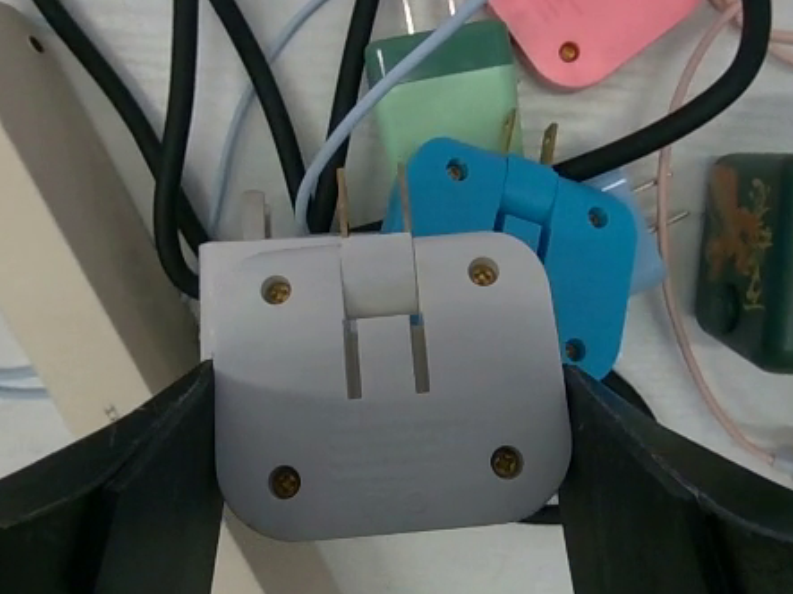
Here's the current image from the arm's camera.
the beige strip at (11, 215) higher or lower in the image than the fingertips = Higher.
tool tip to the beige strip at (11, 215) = 113mm.
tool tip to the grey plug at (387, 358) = 19mm.
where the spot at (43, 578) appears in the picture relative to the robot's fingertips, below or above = Below.
